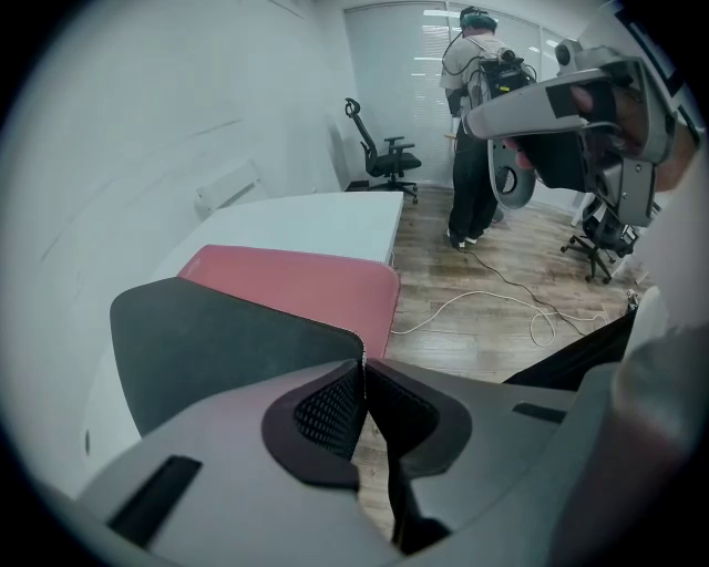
Answer this for the image: the surface at [266, 298] closer to the camera than the surface at [452, 292]? Reply YES or NO.
YES
What's farther from the viewpoint: the surface at [425, 218] or the surface at [324, 248]? Reply in plain English.
The surface at [425, 218] is the more distant one.
Depth to the surface at [449, 264], please. Reply in plain English.
Roughly 43.8 in from the viewpoint.
Tell me the distance from the camera to the surface at [462, 272]. Reply in plain English.
Roughly 41.1 in from the viewpoint.
Compute the depth of the surface at [378, 169] in camera coordinates. Reply in plain English.
Looks like 60.0 in.
